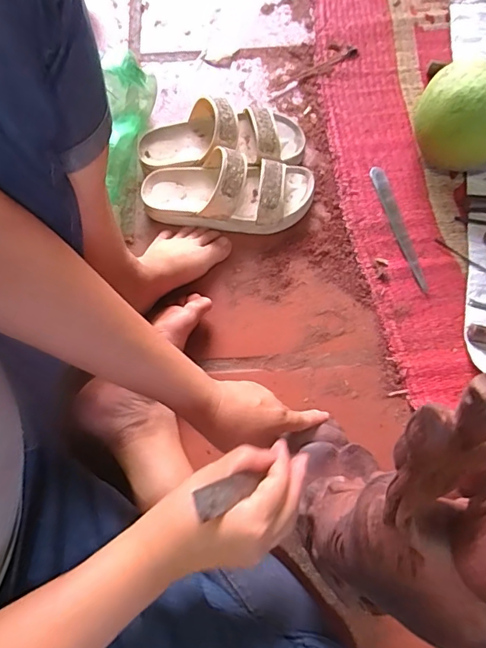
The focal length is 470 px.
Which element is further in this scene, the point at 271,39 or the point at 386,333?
the point at 271,39

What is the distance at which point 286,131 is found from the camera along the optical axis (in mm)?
665

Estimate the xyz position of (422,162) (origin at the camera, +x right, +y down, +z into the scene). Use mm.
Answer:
(252, -227, 662)

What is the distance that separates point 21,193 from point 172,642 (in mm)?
344

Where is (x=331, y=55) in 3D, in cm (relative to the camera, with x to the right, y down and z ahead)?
(13.9, -42.2, 73.8)

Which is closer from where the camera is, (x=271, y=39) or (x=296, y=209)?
(x=296, y=209)

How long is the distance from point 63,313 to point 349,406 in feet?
1.16

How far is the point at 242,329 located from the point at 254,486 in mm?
275

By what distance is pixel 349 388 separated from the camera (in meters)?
0.56

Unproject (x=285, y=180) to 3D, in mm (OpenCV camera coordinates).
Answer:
(57, -194, 636)

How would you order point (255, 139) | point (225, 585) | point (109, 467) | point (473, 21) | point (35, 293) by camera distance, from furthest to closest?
point (473, 21) > point (255, 139) > point (109, 467) > point (225, 585) > point (35, 293)

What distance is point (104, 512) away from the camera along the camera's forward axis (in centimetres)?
39.1

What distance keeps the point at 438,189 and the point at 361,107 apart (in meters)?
0.17

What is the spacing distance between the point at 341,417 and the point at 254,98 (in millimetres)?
500

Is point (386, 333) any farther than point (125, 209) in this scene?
No

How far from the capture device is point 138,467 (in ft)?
1.59

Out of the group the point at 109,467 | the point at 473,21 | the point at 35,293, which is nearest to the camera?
the point at 35,293

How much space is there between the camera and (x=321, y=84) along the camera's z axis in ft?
2.36

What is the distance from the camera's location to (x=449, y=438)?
16.7cm

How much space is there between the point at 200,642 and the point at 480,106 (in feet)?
2.03

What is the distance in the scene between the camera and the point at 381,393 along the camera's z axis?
0.56 m

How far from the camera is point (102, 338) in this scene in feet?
1.15

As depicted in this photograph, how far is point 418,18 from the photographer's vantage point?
2.491 ft
